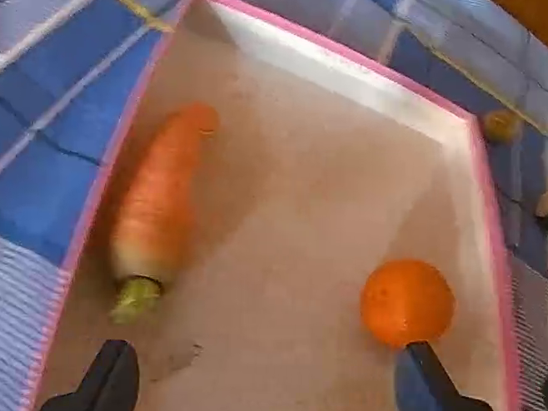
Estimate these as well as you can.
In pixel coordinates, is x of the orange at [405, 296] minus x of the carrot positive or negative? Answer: positive
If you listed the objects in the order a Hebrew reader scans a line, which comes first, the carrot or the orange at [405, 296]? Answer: the orange
